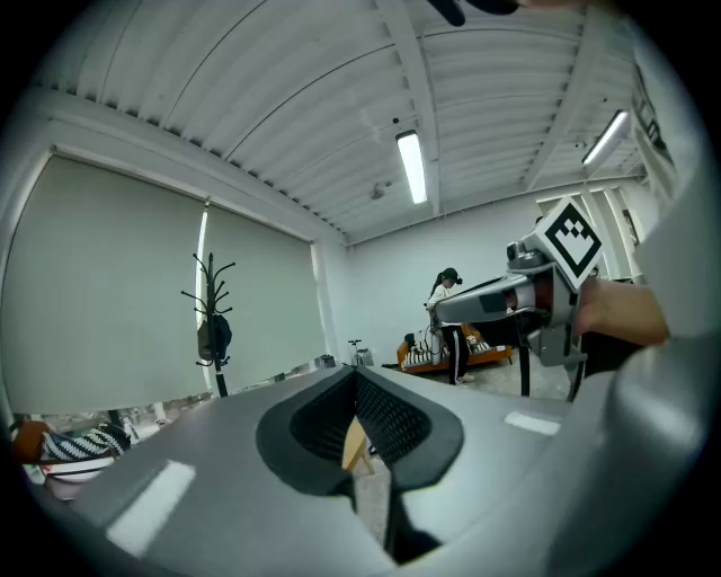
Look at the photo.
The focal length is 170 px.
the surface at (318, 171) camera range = 175 centimeters
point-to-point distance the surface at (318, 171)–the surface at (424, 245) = 224 centimeters
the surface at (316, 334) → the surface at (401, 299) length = 168 centimeters
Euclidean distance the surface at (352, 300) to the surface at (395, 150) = 251 centimeters
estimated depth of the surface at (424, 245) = 305 centimeters
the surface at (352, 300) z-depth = 326 centimeters
